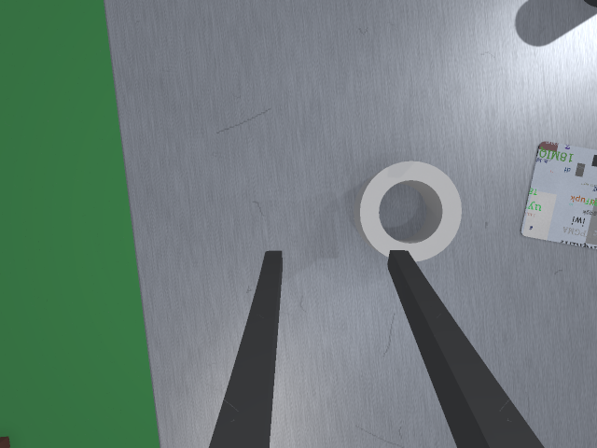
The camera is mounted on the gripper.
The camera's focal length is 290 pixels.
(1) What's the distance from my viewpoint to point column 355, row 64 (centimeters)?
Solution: 16.2 cm
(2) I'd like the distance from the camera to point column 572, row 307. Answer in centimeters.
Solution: 16.5 cm
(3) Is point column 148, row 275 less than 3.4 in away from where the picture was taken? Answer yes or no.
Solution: no
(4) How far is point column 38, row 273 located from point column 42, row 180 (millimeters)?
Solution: 350 mm
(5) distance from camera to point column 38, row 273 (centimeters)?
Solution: 109.5 cm
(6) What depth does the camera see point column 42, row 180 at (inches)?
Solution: 42.5 in
